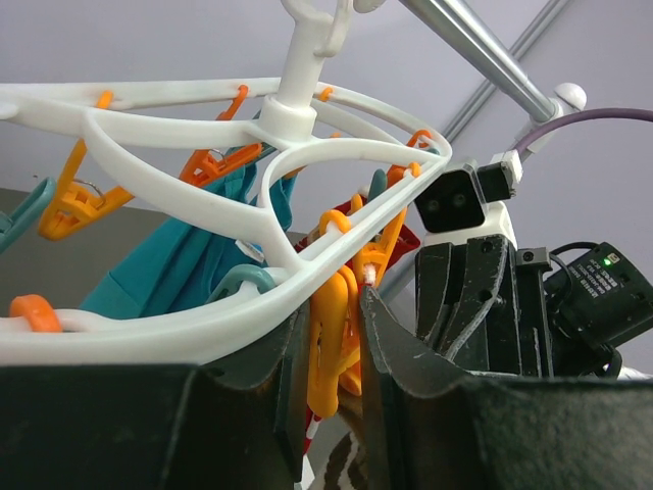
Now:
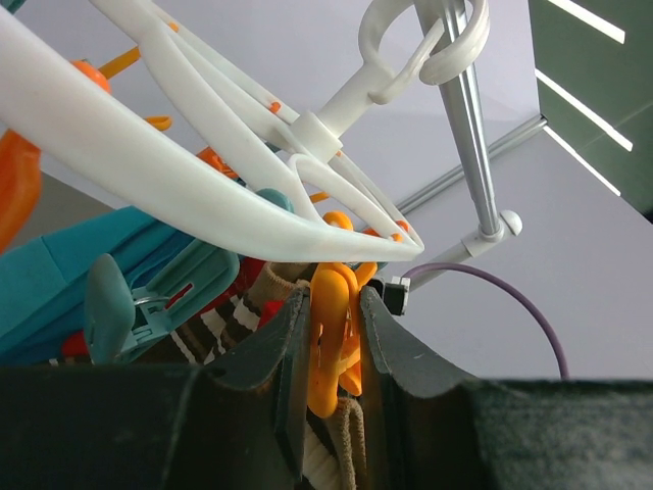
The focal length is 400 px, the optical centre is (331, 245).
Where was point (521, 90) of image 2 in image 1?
out of view
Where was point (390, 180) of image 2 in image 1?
[439, 90]
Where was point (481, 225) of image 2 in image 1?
[531, 115]
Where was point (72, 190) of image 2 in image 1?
[149, 215]
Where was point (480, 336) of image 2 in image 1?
[588, 225]
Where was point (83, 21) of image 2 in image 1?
[90, 64]
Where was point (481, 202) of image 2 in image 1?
[517, 93]
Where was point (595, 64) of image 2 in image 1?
out of view
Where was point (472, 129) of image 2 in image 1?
[462, 20]
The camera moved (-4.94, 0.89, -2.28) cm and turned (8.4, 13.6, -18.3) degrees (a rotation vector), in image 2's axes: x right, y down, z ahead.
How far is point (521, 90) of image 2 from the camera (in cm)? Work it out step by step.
Same point in image 1: out of view, so can't triangulate
Estimated depth ~ 101.4 cm
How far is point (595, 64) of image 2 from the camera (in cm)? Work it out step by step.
Same point in image 1: out of view, so can't triangulate
Estimated depth ~ 235.4 cm
